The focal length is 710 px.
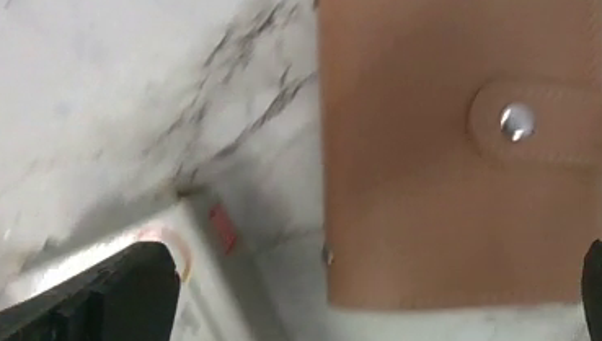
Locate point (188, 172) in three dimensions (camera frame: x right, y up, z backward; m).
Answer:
(-0.033, 0.000, -0.222)

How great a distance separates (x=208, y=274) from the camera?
0.617ft

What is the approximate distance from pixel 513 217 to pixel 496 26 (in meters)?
0.053

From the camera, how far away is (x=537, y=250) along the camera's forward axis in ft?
0.625

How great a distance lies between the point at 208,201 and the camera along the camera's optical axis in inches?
8.49

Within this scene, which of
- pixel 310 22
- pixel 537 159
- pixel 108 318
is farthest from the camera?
pixel 310 22

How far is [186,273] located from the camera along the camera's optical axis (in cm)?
18.9

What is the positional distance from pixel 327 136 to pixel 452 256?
0.049 metres

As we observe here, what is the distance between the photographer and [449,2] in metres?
0.190

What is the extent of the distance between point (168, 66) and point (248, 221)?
52 mm

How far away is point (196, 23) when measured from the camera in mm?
215

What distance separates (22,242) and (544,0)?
0.174 meters

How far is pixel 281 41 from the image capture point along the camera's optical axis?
0.211 meters

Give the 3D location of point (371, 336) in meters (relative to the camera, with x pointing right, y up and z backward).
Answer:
(0.022, -0.052, -0.221)

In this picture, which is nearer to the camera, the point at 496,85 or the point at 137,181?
the point at 496,85

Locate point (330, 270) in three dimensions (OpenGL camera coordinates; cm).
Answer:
(0.9, -2.9, -20.5)

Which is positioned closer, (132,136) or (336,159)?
(336,159)

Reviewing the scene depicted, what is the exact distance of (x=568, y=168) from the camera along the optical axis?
0.607 feet

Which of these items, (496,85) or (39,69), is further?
(39,69)

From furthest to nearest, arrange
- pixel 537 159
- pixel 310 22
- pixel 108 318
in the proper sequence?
pixel 310 22 > pixel 537 159 > pixel 108 318

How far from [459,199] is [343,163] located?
0.034m

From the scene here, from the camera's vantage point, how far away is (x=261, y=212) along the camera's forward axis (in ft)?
0.723

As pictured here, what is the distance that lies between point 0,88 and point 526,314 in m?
0.174
